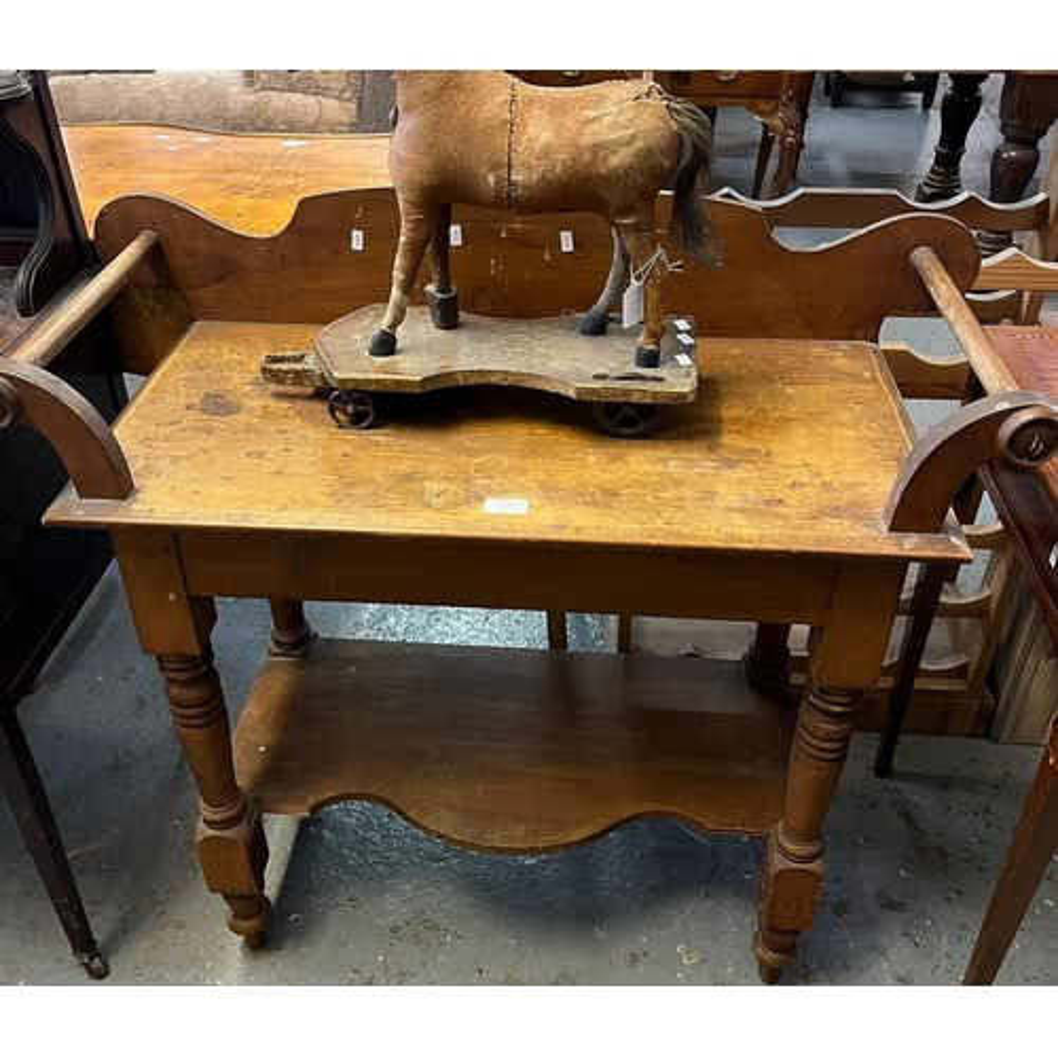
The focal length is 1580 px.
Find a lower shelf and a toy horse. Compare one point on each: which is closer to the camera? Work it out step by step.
Lower shelf: at (513, 741), depth ~ 202.6 cm
Toy horse: at (546, 176), depth ~ 160.5 cm
Comparison: 160.5 < 202.6
Closer to the camera: toy horse
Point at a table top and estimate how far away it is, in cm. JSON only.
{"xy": [523, 455], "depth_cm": 167.6}
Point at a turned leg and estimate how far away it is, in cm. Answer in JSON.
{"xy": [219, 794], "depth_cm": 185.5}
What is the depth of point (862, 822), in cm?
220.3
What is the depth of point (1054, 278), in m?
1.966
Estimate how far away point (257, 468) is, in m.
1.648
